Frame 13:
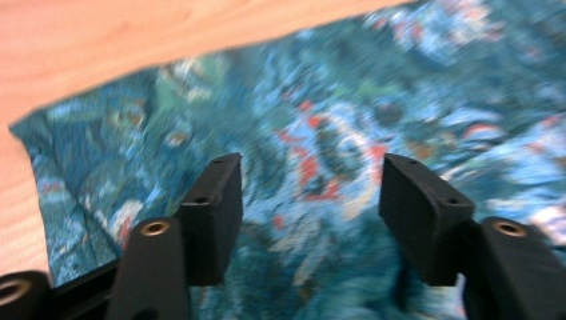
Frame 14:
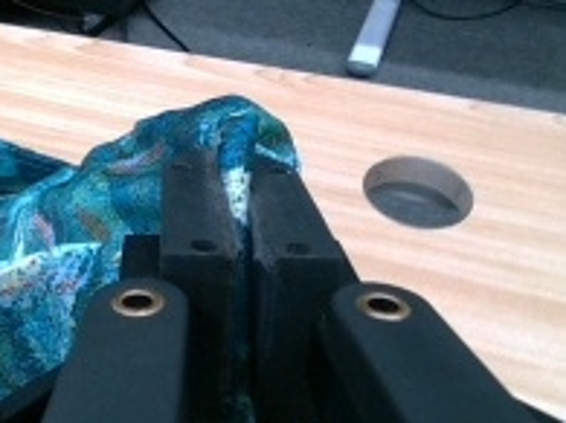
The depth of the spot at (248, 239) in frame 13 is 12 cm.
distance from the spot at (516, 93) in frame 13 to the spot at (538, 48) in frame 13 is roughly 6 cm
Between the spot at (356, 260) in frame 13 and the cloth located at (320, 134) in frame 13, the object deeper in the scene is the cloth located at (320, 134) in frame 13.
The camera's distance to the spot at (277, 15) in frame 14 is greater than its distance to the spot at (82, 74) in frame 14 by 129 cm.
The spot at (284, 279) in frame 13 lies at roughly 12 cm from the camera.
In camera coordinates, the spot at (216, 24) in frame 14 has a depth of 162 cm.
